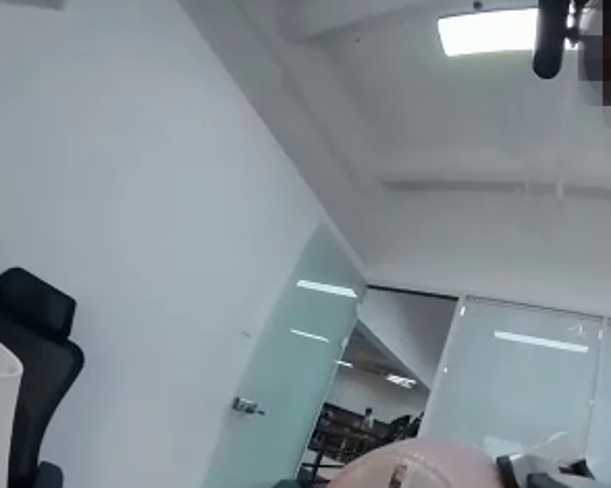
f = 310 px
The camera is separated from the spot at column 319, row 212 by 233 centimetres.
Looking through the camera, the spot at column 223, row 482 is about 161 centimetres away.
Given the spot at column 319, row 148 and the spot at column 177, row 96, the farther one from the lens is the spot at column 319, row 148.
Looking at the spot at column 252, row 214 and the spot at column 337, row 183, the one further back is the spot at column 337, row 183.
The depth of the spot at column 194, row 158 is 167 centimetres.
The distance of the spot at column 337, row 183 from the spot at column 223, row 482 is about 233 centimetres.
